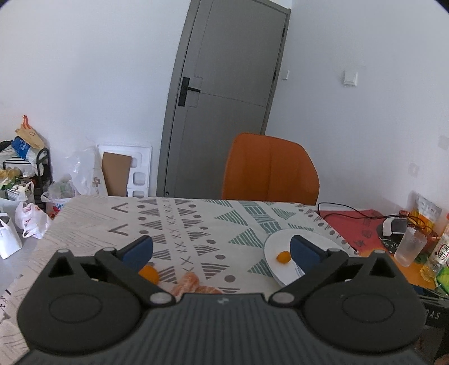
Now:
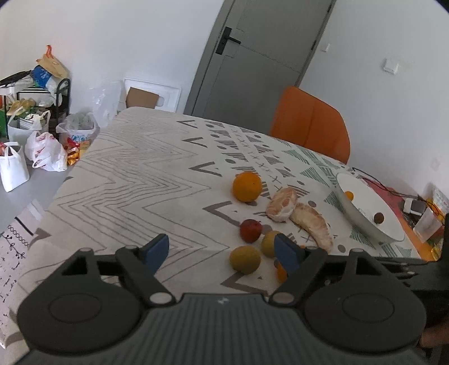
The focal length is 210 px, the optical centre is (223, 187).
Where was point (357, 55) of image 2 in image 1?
[316, 76]
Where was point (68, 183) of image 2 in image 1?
[20, 280]
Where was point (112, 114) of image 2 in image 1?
[89, 182]
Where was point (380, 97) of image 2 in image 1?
[345, 115]
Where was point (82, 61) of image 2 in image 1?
[56, 130]
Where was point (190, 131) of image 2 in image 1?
[119, 218]
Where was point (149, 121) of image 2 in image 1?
[85, 213]
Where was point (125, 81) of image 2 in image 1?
[97, 147]
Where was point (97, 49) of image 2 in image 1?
[68, 118]
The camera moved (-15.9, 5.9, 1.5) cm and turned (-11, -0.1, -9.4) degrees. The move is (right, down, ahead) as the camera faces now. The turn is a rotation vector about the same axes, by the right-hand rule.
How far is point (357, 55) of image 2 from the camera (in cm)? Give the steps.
In image 1: (316, 76)
Lens distortion: too large to triangulate
Depth ~ 102.3 cm
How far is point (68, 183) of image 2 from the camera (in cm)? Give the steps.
In image 1: (20, 280)
Lens distortion: too large to triangulate
Depth ~ 18.3 cm
